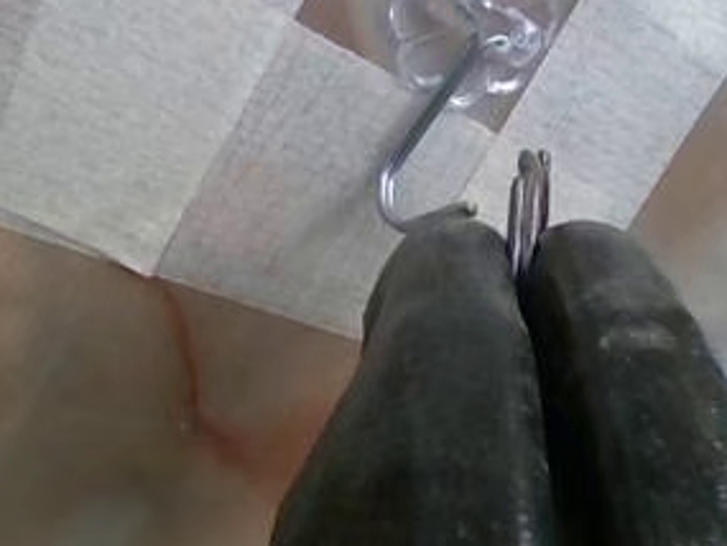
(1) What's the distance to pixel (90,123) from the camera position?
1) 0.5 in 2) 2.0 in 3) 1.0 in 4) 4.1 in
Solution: 4) 4.1 in
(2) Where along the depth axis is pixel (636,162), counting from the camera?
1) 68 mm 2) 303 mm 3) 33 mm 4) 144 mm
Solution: 4) 144 mm
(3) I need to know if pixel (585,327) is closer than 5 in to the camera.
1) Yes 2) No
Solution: 1) Yes
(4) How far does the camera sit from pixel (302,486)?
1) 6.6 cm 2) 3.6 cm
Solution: 1) 6.6 cm
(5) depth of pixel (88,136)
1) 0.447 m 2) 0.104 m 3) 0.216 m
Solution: 2) 0.104 m
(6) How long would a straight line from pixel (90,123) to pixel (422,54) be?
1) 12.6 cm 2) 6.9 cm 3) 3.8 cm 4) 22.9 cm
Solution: 3) 3.8 cm
